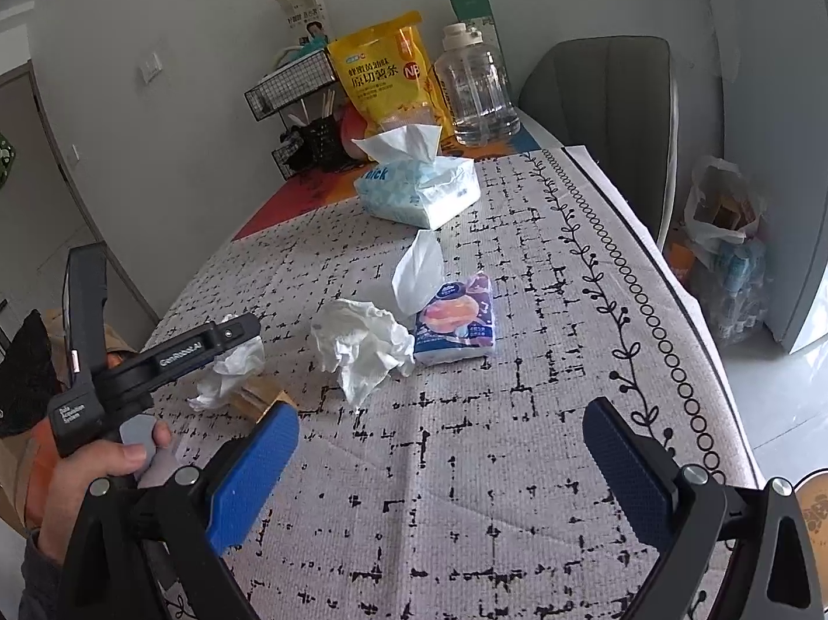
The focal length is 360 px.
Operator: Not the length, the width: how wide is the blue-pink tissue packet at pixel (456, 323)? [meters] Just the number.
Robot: 0.053
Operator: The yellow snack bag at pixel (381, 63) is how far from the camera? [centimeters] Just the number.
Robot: 59.3
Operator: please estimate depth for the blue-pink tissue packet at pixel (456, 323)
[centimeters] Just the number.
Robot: 23.9
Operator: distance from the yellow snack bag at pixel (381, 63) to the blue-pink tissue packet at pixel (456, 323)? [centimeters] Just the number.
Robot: 61.3
